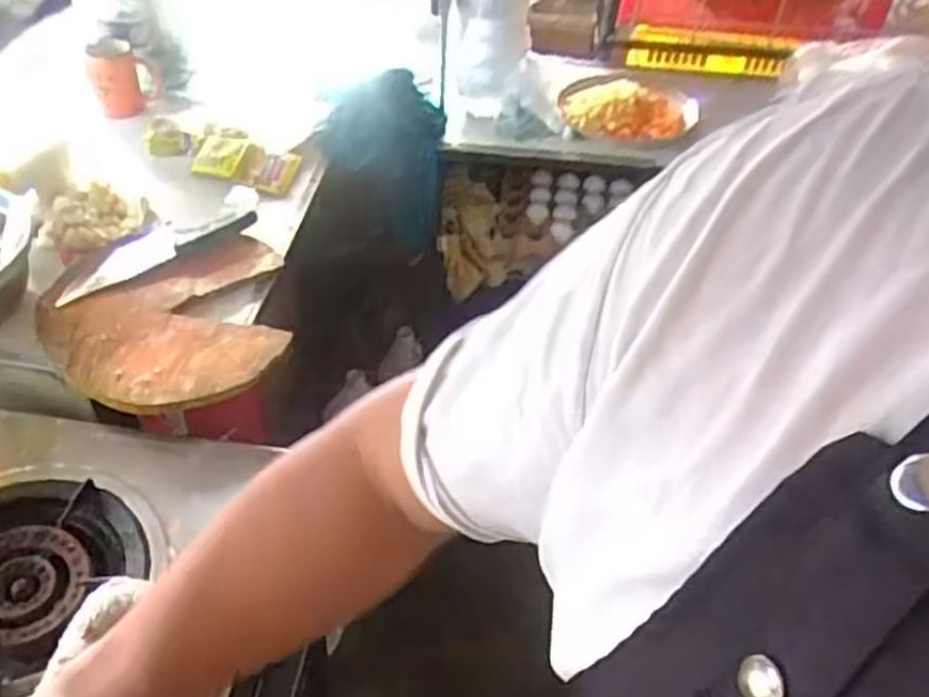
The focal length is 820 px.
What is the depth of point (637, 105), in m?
1.300
